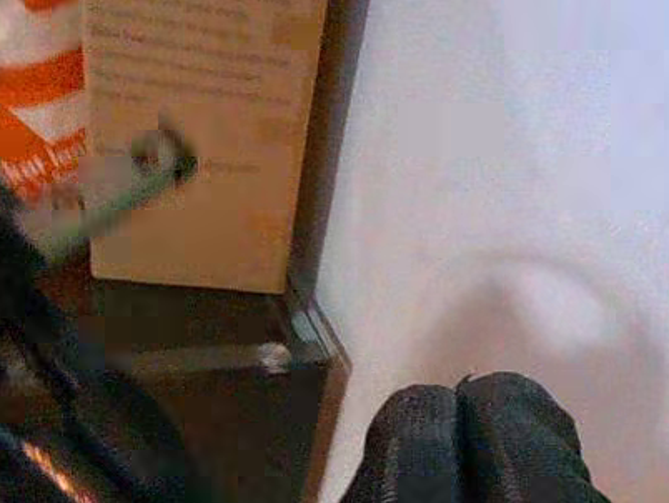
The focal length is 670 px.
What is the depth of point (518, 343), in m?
0.385
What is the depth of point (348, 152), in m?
0.581
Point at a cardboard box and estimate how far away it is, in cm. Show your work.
Pixel: (200, 30)
Opposite edges: (90, 118), (307, 118)
Span in pixels = 307 - 90 = 217 px
Actual span: about 17.0 cm
Depth = focal length * actual span / span in pixels = 670 * 17.0 / 217 = 52.5 cm
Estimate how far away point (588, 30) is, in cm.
32.4
